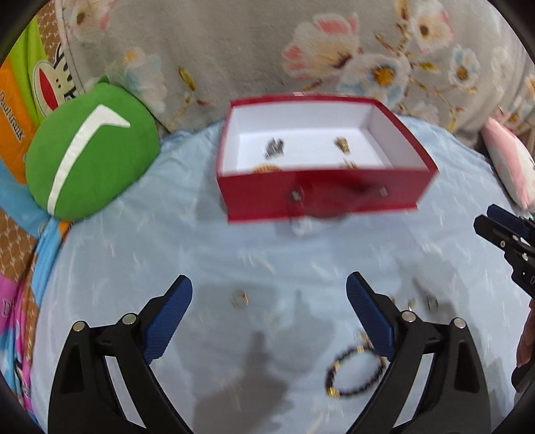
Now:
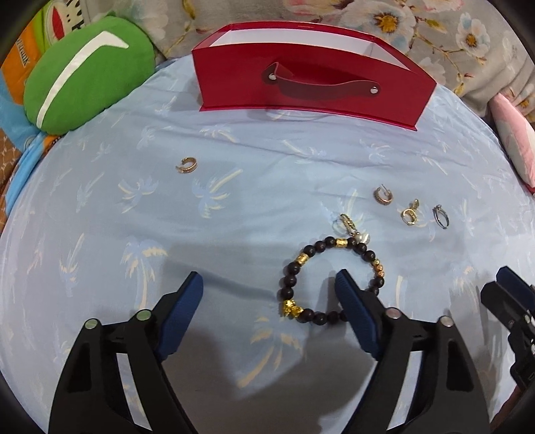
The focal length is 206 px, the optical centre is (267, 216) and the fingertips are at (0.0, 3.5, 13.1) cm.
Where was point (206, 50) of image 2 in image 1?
[231, 176]
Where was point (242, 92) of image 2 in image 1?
[267, 208]
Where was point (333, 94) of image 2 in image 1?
[349, 205]
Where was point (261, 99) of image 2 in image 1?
[285, 212]
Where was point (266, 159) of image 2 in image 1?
[303, 292]
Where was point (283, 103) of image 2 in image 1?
[304, 213]
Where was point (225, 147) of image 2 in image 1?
[267, 280]
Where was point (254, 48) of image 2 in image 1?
[279, 174]
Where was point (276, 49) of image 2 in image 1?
[300, 174]
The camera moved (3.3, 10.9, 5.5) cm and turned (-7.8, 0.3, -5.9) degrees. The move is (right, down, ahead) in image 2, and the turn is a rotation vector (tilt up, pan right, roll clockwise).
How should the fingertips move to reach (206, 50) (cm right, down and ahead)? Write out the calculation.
Same point in image 1: (231, 176)
Lens distortion: too large to triangulate
Estimated depth ≈ 17.1 cm
Right of the camera ≈ -6.9 cm
Down from the camera ≈ -19.0 cm
From the fingertips = (right, down, depth) − fingertips = (-6.9, -19.0, 17.1) − (0.0, 3.5, 13.1) = (-6.9, -22.5, 4.0) cm
If I closed now, would that point be between the fingertips? no
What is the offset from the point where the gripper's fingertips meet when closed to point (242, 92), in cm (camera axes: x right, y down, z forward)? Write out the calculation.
Same point in image 1: (267, 208)
Lens distortion: too large to triangulate
Estimated depth ≈ 22.5 cm
Right of the camera ≈ -3.2 cm
Down from the camera ≈ -15.7 cm
From the fingertips = (right, down, depth) − fingertips = (-3.2, -15.7, 22.5) − (0.0, 3.5, 13.1) = (-3.2, -19.2, 9.4) cm
If I closed now, would that point be between the fingertips? no
